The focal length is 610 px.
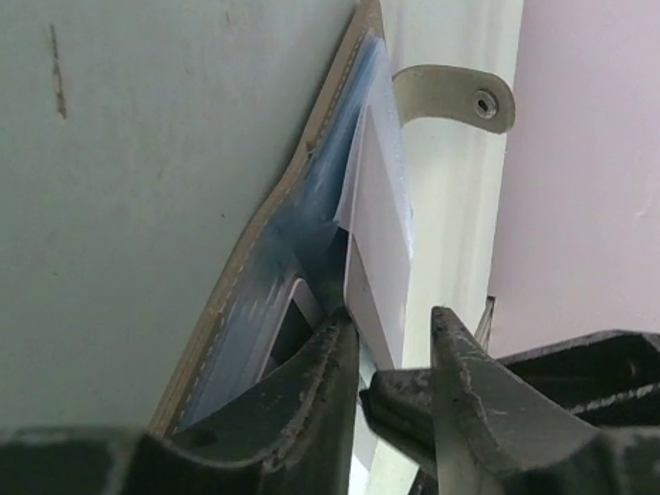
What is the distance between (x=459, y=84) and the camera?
197mm

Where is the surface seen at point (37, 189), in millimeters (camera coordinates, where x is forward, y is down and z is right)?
(77, -7, -35)

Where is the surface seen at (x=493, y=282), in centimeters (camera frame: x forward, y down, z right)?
(76.3, 4.5, 21.0)

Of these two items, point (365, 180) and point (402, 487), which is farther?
point (402, 487)

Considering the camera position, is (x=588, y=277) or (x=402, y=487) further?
(x=588, y=277)

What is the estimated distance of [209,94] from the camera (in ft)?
0.35

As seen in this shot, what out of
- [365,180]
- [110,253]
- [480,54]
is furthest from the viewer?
[480,54]

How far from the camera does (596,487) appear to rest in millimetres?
34

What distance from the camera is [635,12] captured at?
62.7 cm

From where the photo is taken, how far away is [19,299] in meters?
0.08

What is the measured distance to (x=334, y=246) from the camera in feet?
0.47

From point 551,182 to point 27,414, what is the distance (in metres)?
0.70

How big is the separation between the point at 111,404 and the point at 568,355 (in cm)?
12.1

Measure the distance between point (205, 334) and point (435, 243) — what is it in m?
0.23

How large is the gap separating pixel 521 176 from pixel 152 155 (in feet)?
2.21

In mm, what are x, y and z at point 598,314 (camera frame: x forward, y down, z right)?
(721, 82, 332)

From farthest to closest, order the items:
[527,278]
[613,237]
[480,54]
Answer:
[527,278]
[613,237]
[480,54]

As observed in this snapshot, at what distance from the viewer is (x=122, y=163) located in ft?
0.29

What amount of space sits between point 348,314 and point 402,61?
0.12 metres

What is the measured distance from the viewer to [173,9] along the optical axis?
0.10 metres

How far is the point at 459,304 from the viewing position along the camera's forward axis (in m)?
0.47

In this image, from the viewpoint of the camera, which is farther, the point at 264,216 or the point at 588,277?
the point at 588,277

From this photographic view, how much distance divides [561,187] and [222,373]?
0.66 m
